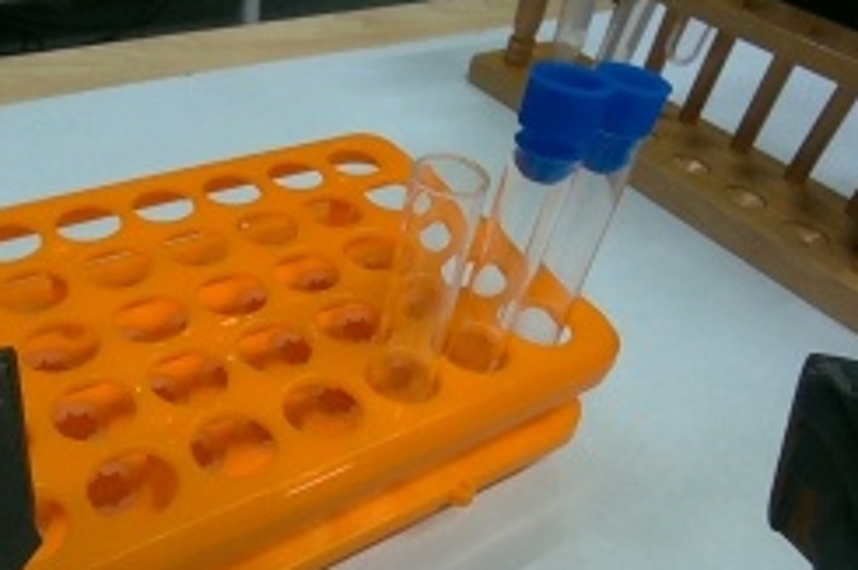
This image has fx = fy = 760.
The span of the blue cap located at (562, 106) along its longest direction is 23 millimetres.
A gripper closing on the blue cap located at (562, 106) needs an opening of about 15 millimetres.
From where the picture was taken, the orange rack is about 196 millimetres away.
